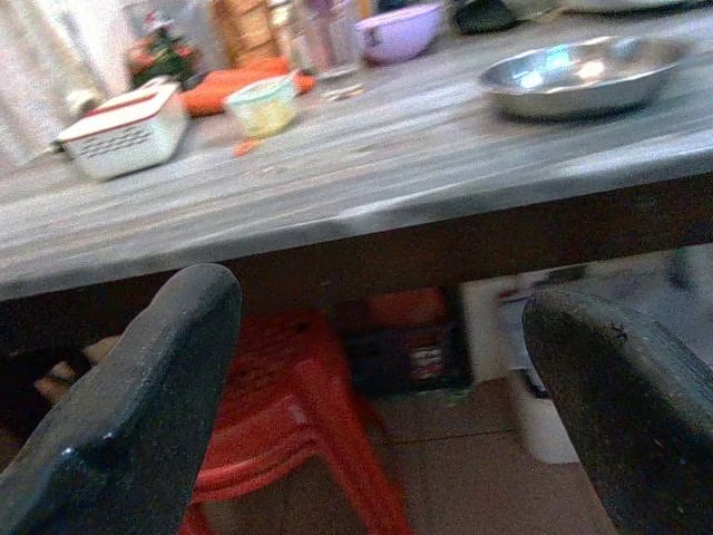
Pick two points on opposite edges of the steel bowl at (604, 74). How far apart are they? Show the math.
Actual span ~ 13.6 cm
Endpoints: (490, 96), (679, 61)
Span in the image = sqrt((679 - 490)**2 + (96 - 61)**2) = 192 px
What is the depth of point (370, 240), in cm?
30.0
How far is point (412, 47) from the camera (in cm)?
67.6
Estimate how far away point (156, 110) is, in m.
0.48
